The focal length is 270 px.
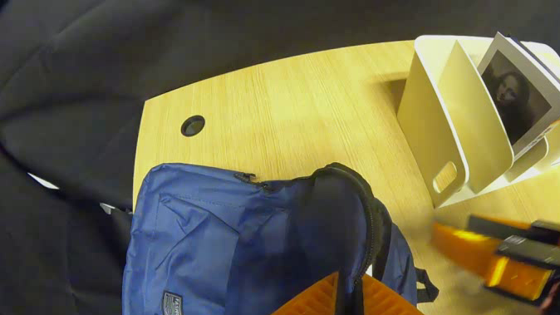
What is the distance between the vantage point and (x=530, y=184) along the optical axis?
0.357m

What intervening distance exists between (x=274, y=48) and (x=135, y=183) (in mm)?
455

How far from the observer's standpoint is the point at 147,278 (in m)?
0.270

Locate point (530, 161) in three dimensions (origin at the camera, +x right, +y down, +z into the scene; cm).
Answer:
(41.5, 0.0, 30.0)

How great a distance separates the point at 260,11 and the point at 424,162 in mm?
447

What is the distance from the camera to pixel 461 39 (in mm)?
320

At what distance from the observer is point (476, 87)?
31.6cm

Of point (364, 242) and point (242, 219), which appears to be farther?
point (242, 219)

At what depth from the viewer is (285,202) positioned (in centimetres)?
32.1

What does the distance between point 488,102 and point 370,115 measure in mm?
240

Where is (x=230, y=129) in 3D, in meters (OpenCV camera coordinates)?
(-0.105, -0.067, 0.547)

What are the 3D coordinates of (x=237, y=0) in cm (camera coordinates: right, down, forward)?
(-9.9, -32.7, 41.1)

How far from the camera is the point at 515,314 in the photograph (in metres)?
0.246

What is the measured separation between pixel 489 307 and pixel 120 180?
940mm

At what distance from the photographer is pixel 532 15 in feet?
1.103

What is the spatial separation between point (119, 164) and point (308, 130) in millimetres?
540

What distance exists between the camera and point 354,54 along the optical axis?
60.2cm

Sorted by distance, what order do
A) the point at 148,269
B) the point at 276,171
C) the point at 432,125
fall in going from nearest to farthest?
the point at 148,269
the point at 432,125
the point at 276,171

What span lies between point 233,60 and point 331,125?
291 mm

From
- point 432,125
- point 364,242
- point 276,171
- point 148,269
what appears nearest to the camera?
point 364,242

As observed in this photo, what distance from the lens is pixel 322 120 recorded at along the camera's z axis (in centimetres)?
51.7

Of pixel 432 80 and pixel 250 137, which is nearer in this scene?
pixel 432 80
